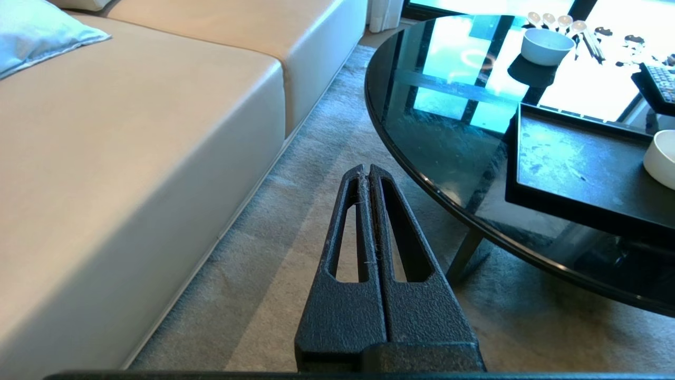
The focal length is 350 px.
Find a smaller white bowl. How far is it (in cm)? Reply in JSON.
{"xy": [547, 46], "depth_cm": 85.0}
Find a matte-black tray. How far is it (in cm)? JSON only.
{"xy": [580, 178], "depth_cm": 54.1}
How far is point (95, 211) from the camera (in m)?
0.470
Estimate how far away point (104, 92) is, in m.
0.654
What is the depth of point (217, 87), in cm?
69.9
